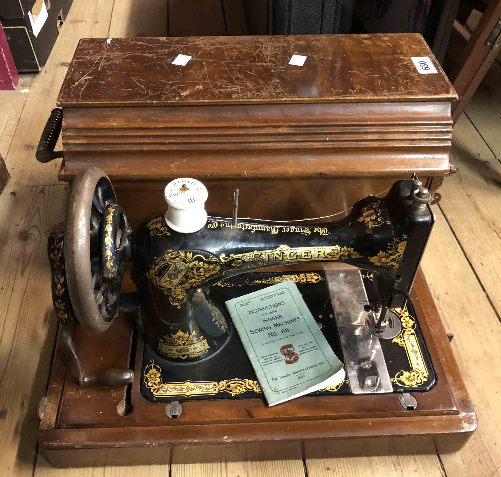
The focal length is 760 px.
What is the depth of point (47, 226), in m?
1.227
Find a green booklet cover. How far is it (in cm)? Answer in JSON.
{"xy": [284, 343], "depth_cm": 92.2}
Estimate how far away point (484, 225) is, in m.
1.247
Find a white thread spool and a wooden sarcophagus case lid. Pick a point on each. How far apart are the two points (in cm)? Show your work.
White thread spool: pixel (185, 205), depth ≈ 74.5 cm
Wooden sarcophagus case lid: pixel (259, 118), depth ≈ 95.1 cm
Gap across the image ≈ 14.0 cm
Depth gap = 95.1 - 74.5 = 20.6 cm
Straight-line distance = √(gap across the image² + depth gap²) = √(14.0² + 20.6²) = 24.9 cm
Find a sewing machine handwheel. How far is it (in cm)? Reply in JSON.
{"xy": [94, 248], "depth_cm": 78.2}
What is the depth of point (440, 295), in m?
1.134
